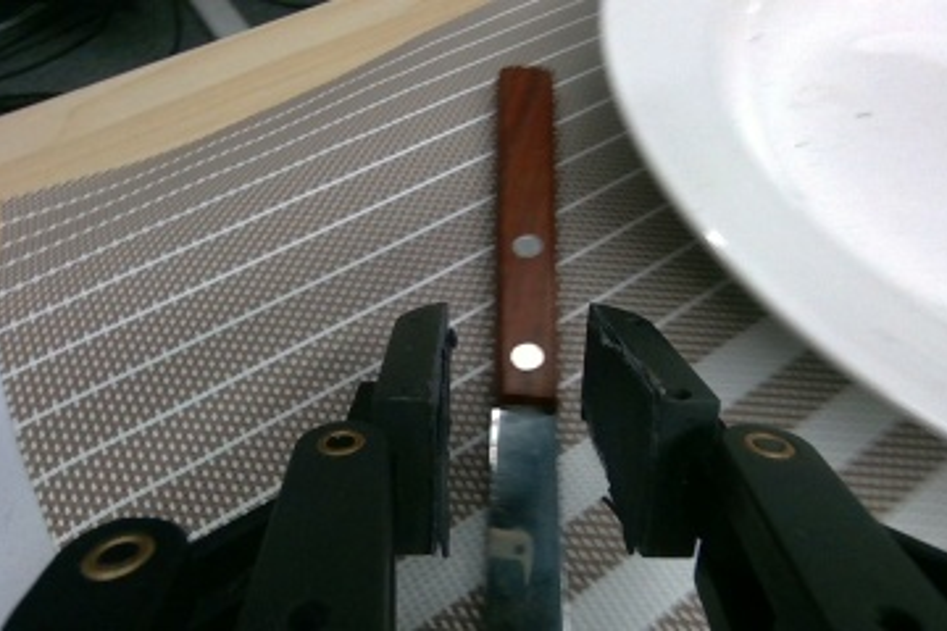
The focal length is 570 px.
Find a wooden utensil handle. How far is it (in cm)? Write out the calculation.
Location: (527, 180)
Edge pixels: (498, 239), (553, 239)
Span in the image = 553 - 498 = 55 px
Physical span ~ 1.2 cm
Distance = focal length * physical span / span in the image = 570 * 1.2 / 55 = 12.4 cm
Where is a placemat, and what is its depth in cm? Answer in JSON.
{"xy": [211, 274], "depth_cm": 13.4}
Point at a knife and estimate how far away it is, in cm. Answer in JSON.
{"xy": [524, 540], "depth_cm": 10.8}
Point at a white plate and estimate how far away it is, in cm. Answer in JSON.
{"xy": [827, 111], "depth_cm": 15.4}
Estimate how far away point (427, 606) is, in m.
0.10
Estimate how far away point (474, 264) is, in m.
0.14
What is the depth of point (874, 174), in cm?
14.5
